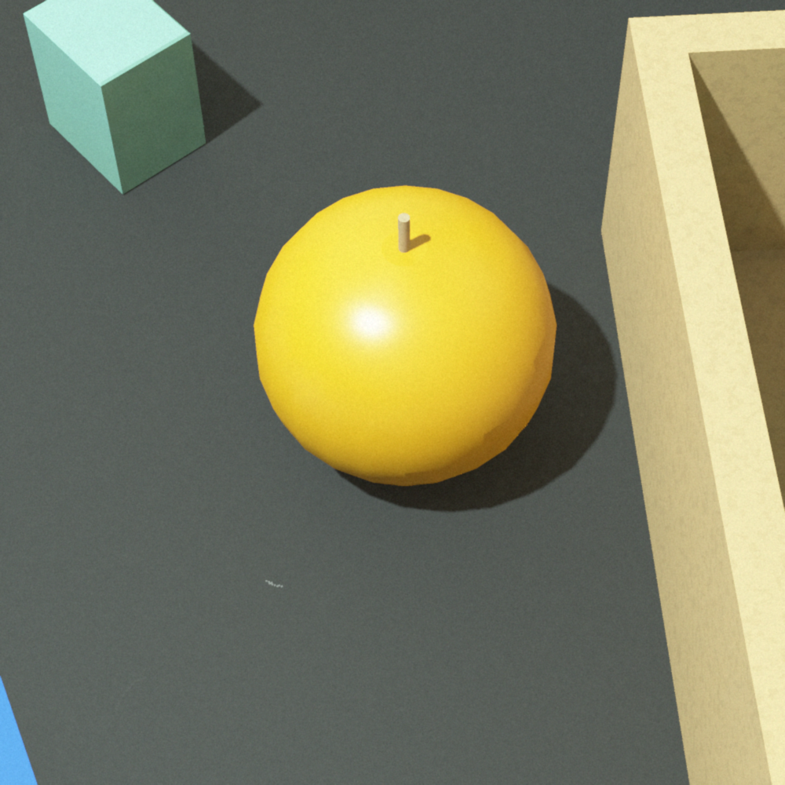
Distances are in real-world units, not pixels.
**Question:** Kindly provide the distance between the spot at pixel [96, 427] and the spot at pixel [374, 420].
**Answer:** Straight line: 8.6cm.

**Question:** Estimate depth: the block @ [118, 84].
**Answer:** The block @ [118, 84] sits about 45.2cm away.

**Question:** how far away is the spot at pixel [385, 270] from the camera in this shot
**Answer:** I'd estimate 38.6cm.

**Question:** Give the depth of the spot at pixel [781, 279] relative to the camera.
**Answer:** About 45.9cm from the camera.

**Question:** Is the distance from the camera to the spot at pixel [34, 217] smaller than the distance from the camera to the spot at pixel [353, 312]? Reply YES or NO.
**Answer:** NO

**Question:** Guess how far the spot at pixel [646, 720] is from the lens.
**Answer:** Approximately 39.5cm.

**Question:** Tell me how far into the scene the spot at pixel [374, 420] sits, measured from the camera.
**Answer:** I'd estimate 38.7cm.

**Question:** From the camera, how far is the spot at pixel [96, 427]?
**Answer:** It's about 44.0cm away.

